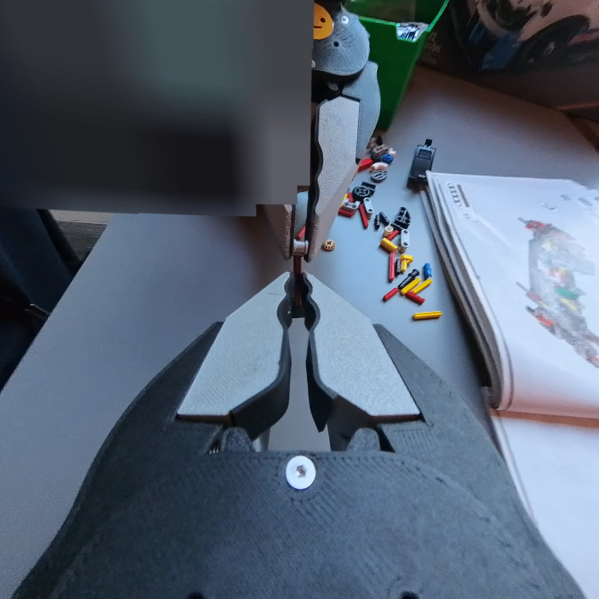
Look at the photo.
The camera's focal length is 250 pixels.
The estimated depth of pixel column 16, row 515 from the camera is 13.9 centimeters.
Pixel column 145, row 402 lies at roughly 6.7 centimeters from the camera.
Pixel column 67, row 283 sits 25.0 centimeters from the camera.
